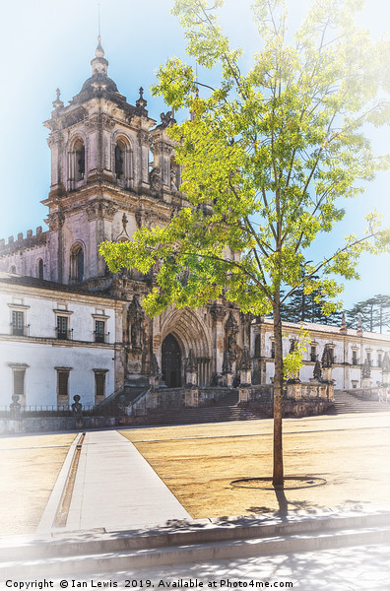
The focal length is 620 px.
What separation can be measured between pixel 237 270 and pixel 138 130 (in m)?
41.0

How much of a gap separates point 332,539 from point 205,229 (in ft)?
23.1

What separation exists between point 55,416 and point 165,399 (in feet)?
29.7

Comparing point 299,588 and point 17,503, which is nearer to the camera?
point 299,588

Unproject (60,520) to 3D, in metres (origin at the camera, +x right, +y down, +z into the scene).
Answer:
(-1.85, 3.09, 8.49)

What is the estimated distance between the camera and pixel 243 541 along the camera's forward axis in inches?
287

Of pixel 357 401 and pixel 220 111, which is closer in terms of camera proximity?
pixel 220 111

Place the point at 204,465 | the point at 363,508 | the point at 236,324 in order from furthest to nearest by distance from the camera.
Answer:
the point at 236,324, the point at 204,465, the point at 363,508

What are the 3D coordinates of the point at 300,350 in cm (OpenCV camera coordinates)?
(211, 109, 1230)

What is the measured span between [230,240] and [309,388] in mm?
33612

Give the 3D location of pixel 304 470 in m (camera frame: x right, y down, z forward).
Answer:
(2.37, 3.78, 13.38)

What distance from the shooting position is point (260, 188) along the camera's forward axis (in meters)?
12.4

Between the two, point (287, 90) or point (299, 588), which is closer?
point (299, 588)

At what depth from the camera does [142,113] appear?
51125mm

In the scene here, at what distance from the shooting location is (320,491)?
34.2 ft

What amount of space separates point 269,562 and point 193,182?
7.60 m

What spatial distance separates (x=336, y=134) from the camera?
40.0 feet

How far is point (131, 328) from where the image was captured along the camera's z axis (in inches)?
1773

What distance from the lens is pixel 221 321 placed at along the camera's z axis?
180 feet

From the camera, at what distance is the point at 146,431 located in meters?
27.8

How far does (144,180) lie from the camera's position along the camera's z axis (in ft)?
167

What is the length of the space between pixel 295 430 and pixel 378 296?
1986 inches

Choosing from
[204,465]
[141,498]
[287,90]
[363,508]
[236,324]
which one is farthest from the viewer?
[236,324]
